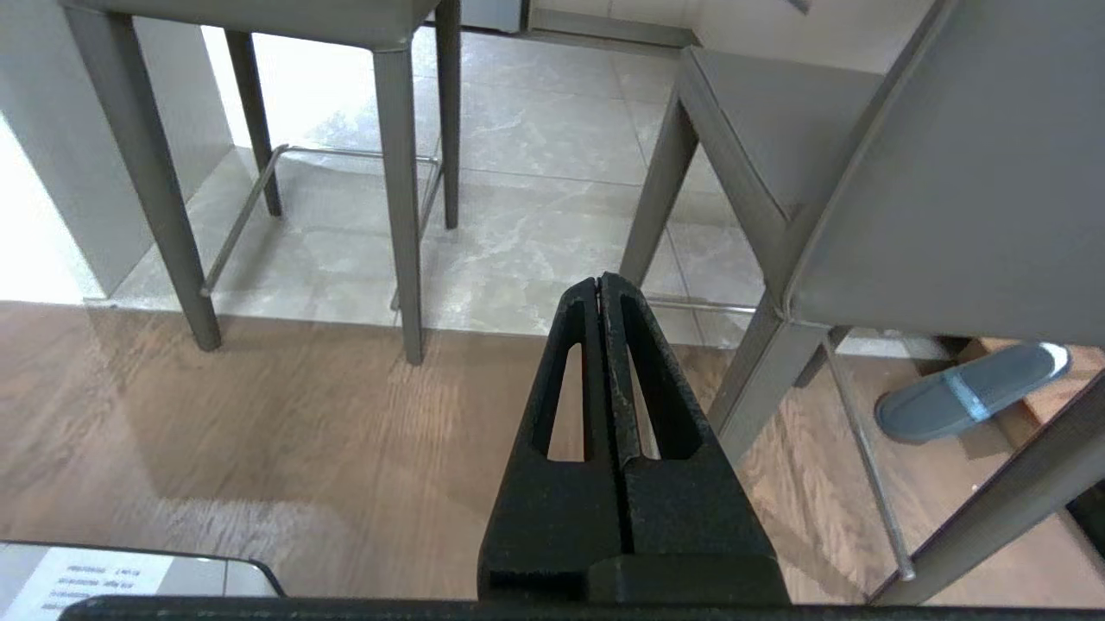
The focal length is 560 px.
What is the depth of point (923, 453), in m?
1.009
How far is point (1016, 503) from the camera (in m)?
0.573
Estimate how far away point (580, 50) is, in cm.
233.5
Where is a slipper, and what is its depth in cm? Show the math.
Position in the image: (968, 392)
Opposite edges: (963, 363), (984, 420)
Size in the image = √((984 − 963)² + (420 − 363)²) = 61 px
Actual size ≈ 10.4 cm
Depth = focal length × actual size / size in the image = 560 × 10.4 / 61 = 95.5 cm
